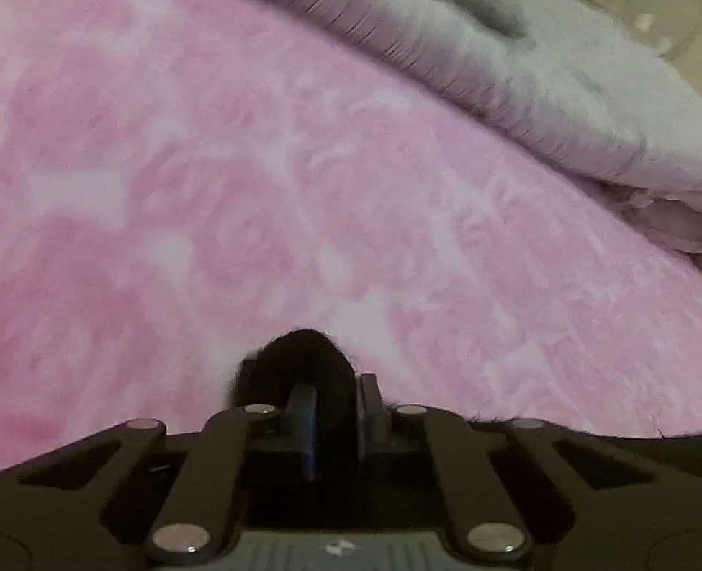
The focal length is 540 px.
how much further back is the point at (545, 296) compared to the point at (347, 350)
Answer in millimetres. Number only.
205
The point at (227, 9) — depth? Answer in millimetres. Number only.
463
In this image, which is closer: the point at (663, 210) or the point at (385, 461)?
point at (385, 461)
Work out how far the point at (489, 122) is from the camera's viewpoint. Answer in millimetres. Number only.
722
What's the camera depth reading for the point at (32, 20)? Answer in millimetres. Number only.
282
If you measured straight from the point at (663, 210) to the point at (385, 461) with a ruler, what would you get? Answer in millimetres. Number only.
1101
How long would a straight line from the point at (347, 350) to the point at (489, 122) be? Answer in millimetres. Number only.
557
